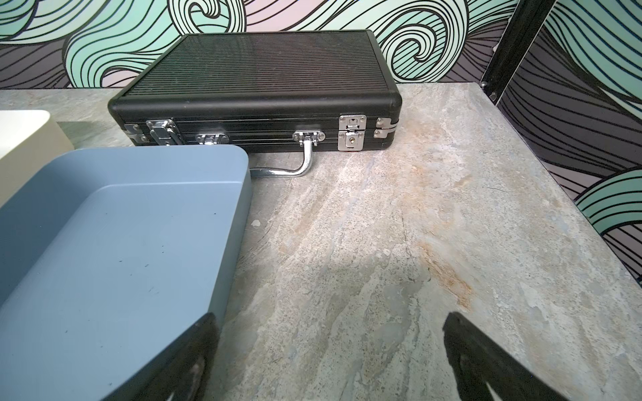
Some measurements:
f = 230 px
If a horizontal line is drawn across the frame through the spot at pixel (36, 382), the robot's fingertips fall above it.
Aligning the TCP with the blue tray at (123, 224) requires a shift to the left.
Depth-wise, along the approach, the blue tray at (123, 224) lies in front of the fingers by 4.4 in.
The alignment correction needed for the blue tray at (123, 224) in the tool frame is 7.4 in left and 1.0 in down.
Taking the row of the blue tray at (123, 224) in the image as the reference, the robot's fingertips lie below it.
